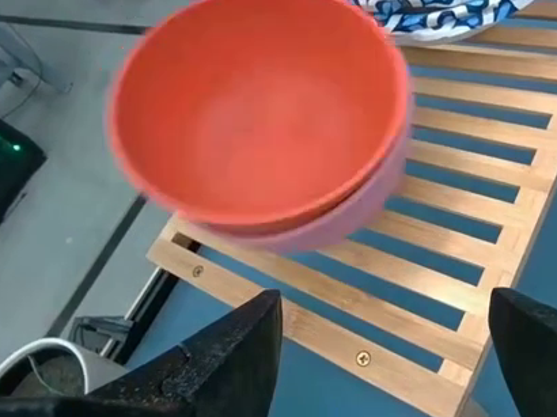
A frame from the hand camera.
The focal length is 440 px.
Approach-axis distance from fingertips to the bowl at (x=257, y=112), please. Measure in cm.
19.4 cm
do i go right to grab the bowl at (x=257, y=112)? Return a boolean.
false
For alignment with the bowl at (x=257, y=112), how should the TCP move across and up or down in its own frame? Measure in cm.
6.7 cm left / 3.2 cm up
